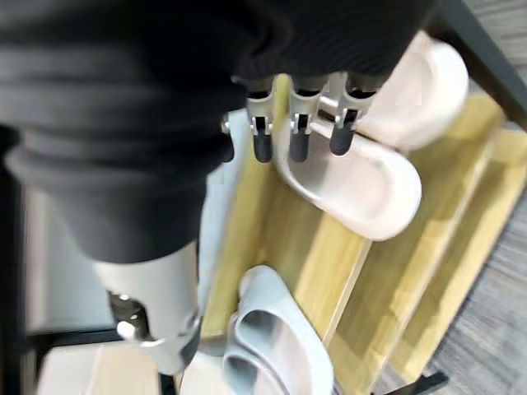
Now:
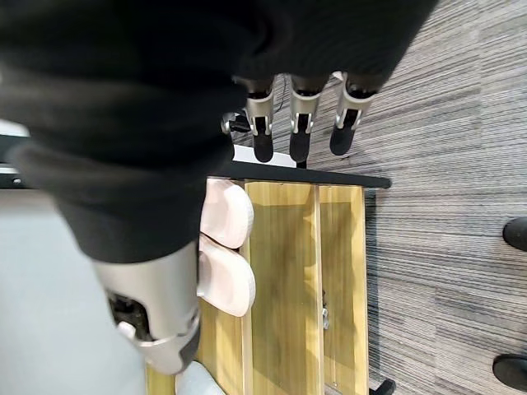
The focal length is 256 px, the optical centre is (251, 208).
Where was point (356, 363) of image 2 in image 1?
[420, 343]
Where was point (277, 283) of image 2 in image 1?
hidden
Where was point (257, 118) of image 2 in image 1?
on the gripper
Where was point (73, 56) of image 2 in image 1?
on the gripper
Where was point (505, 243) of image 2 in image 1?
out of view
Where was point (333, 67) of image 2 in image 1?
on the gripper
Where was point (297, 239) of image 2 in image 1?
[440, 181]
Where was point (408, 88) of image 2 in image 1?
out of view
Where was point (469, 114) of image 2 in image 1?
out of view
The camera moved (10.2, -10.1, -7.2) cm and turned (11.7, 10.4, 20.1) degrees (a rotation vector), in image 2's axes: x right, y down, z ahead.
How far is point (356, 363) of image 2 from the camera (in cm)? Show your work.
In image 1: (420, 343)
Lens distortion: small
With the camera's turn undone = (420, 343) rotated by (-11.7, -10.4, -20.1) degrees = (417, 335)
Parallax in x = 417 - 356 = 61 px
Pixels from centre = 417 - 251 = 166 px
Depth = (focal length × move right - pixels from centre × move ahead) / parallax = (256 × 10.2 - 166 × (-7.2)) / 61 = (2611.2 - (-1195.2)) / 61 = 3806.4 / 61 = 62.4 cm
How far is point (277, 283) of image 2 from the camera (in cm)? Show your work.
In image 1: hidden, so can't triangulate
Depth by eye ≈ 54.5 cm
